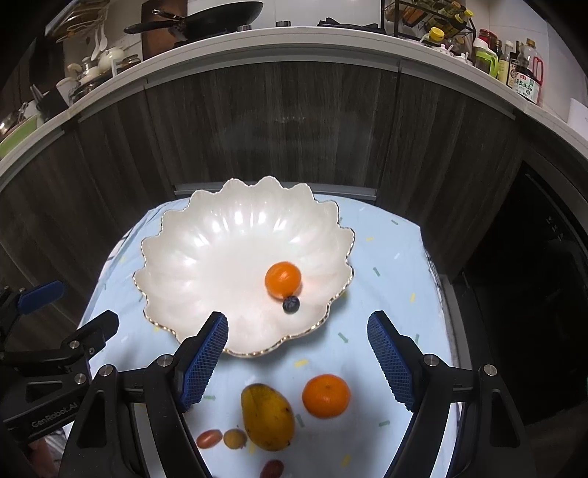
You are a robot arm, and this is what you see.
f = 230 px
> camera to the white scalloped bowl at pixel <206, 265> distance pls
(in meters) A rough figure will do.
The distance between the lens and the white scalloped bowl at pixel <206, 265> is 0.32 meters.
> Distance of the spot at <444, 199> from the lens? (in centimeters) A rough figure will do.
In this image, the depth of the spot at <444, 199> is roughly 53 centimeters.
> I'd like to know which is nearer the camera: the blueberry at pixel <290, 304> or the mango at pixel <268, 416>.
Measured from the camera, the closer of the blueberry at pixel <290, 304> and the mango at pixel <268, 416> is the mango.
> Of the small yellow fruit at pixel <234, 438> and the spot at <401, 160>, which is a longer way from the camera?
Of the small yellow fruit at pixel <234, 438> and the spot at <401, 160>, the camera is farther from the spot at <401, 160>.
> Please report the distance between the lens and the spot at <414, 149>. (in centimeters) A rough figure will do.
The camera sees the spot at <414, 149> at a depth of 45 centimeters.
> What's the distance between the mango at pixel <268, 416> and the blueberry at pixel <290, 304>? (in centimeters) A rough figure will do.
From the mango at pixel <268, 416> to the blueberry at pixel <290, 304> it is 13 centimeters.
